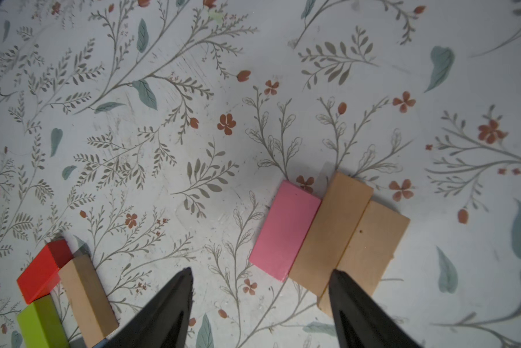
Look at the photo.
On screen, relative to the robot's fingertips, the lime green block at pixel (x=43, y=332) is lower.
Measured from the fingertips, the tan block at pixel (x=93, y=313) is 19 centimeters away.
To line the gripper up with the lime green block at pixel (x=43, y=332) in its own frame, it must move 13 centimeters down.
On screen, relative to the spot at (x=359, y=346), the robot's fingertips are higher.
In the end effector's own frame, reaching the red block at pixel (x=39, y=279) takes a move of 23 centimeters to the left, 9 centimeters down and 6 centimeters forward.
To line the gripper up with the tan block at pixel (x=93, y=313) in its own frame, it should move 16 centimeters to the left and 10 centimeters down.
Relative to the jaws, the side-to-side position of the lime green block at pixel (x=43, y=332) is 22 centimeters to the left.
